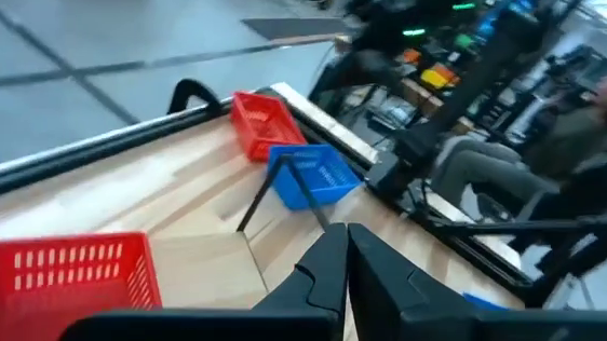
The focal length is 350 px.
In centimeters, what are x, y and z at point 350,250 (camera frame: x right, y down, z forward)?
(1.2, 2.0, 8.7)

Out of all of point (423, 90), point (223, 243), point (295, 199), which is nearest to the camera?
point (223, 243)

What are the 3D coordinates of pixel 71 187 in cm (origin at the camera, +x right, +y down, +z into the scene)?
(-29.5, 2.2, 45.6)

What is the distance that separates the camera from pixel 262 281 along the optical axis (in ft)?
1.396

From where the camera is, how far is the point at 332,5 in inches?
228.43

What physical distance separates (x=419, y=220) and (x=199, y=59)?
8.567 ft

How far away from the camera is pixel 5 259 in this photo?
0.287m

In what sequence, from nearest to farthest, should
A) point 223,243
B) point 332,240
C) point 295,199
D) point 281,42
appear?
1. point 332,240
2. point 223,243
3. point 295,199
4. point 281,42

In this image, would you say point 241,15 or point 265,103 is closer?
point 265,103

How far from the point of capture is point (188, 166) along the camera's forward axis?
577 mm

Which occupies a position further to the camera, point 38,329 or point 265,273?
point 265,273

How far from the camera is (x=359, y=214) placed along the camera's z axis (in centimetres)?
68.6

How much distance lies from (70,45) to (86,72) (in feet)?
0.995

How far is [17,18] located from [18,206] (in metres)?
2.517

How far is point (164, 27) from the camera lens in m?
3.060

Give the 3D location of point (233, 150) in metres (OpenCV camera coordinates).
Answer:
(-0.129, -0.037, 0.660)

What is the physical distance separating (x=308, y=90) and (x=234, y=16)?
1391 millimetres

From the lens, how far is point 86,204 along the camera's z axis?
44.9cm

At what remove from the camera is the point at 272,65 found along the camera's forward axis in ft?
11.326

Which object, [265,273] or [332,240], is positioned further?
[265,273]

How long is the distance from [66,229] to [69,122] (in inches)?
65.00

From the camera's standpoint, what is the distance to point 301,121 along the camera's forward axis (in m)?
0.844

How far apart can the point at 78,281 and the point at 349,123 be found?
248.3 centimetres
